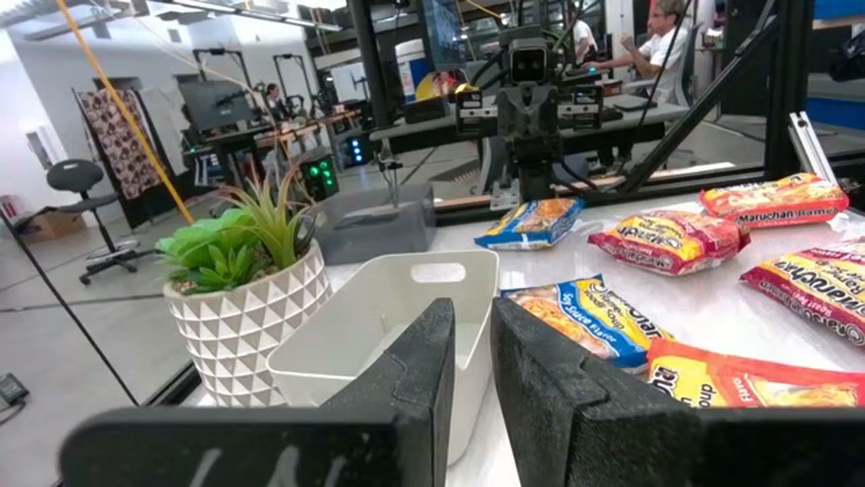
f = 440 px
Q: Do you know how far the fingertips are from the orange-red packet at x=707, y=379, in cm? Answer in JSON.
A: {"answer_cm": 25.0}
